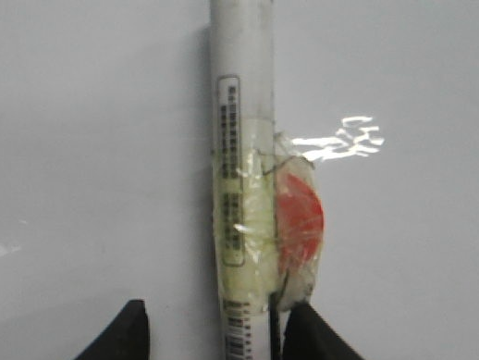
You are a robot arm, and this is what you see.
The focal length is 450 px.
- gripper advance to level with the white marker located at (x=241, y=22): 0.5 inches.
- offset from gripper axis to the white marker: 0.2 inches to the right / 2.9 inches up.
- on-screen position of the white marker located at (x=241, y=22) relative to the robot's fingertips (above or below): Above.
